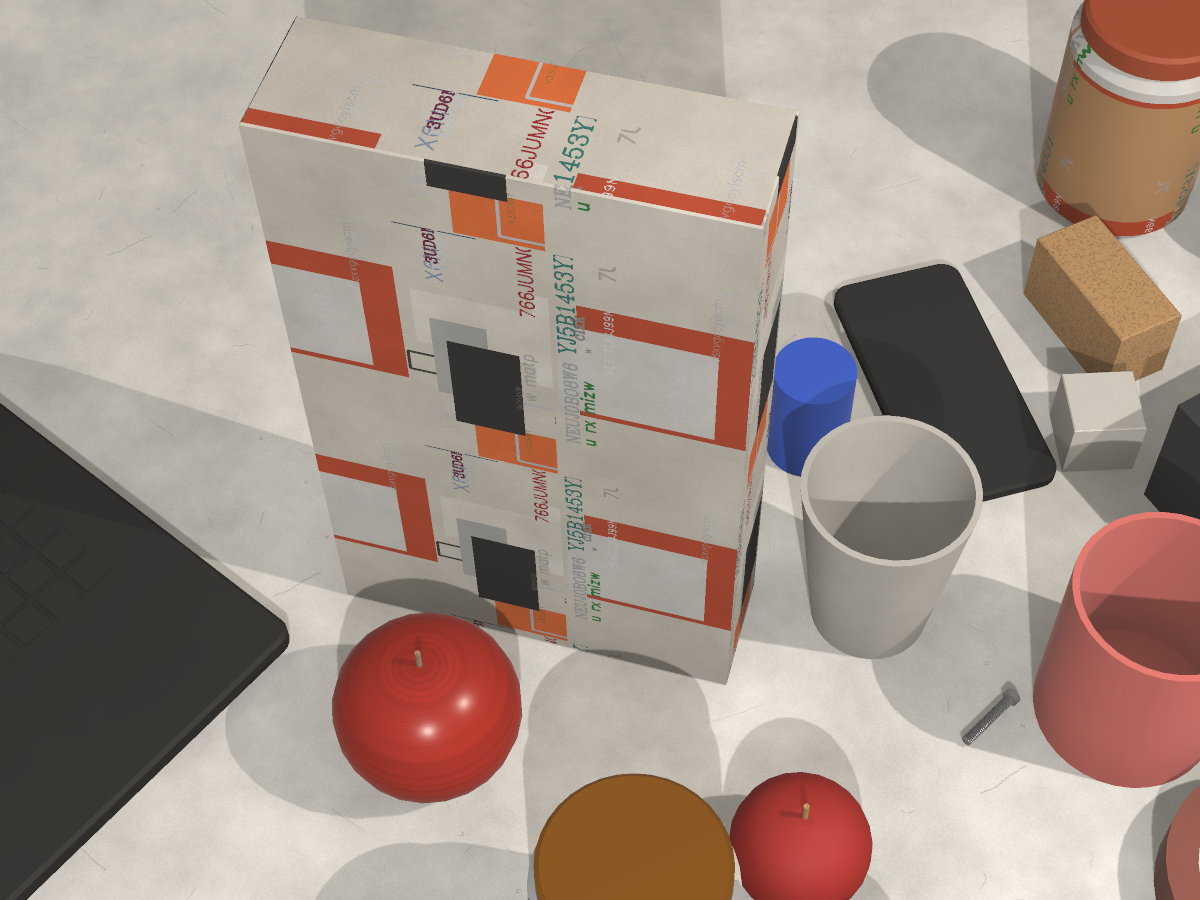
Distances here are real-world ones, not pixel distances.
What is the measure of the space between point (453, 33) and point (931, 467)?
44.9 cm

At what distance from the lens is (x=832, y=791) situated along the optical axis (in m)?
0.83

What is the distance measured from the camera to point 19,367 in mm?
1028

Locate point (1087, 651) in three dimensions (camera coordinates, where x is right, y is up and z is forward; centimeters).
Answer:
(20.4, -8.4, 82.2)

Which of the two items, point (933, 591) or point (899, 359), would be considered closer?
point (933, 591)

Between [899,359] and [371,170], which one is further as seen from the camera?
[899,359]

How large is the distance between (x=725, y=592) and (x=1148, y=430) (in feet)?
0.91

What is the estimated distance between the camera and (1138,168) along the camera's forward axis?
1018 mm

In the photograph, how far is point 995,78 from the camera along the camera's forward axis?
1.14m

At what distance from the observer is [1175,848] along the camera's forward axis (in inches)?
33.03

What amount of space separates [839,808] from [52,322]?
1.644ft

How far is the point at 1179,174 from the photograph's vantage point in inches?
40.51

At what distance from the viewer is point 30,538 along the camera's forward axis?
0.95m

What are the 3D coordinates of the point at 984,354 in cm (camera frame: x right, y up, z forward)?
(19.8, 4.9, 101.3)

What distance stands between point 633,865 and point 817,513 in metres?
0.21

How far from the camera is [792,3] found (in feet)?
3.87

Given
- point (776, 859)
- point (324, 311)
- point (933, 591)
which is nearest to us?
point (324, 311)

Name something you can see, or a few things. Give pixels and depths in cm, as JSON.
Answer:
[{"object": "cylinder", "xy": [808, 399], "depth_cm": 93.2}]
